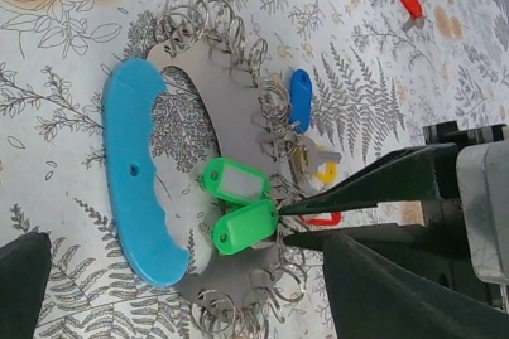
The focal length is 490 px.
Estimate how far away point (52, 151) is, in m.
0.22
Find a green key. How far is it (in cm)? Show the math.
Pixel: (248, 226)
Opposite edges: (237, 209), (252, 244)
Size in the image = √((252 - 237)² + (244 - 209)²) = 38 px
Physical size ≈ 2.2 cm
Distance = focal length × physical size / size in the image = 490 × 2.2 / 38 = 28.4 cm
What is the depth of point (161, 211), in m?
0.25
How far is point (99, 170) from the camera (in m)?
0.23
